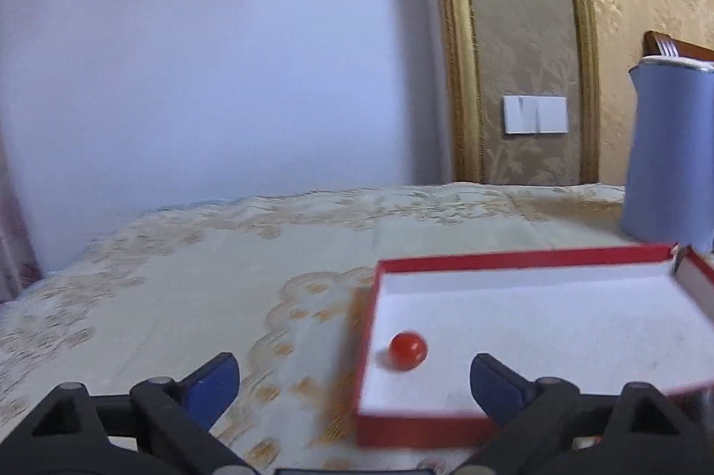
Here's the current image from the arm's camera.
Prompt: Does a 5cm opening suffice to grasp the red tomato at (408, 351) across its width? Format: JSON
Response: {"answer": true}

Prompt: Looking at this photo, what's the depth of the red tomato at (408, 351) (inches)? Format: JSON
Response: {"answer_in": 11}

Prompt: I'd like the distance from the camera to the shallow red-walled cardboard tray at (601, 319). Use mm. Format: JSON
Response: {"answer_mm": 297}

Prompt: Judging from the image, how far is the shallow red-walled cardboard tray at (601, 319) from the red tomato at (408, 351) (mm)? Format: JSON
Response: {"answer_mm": 172}

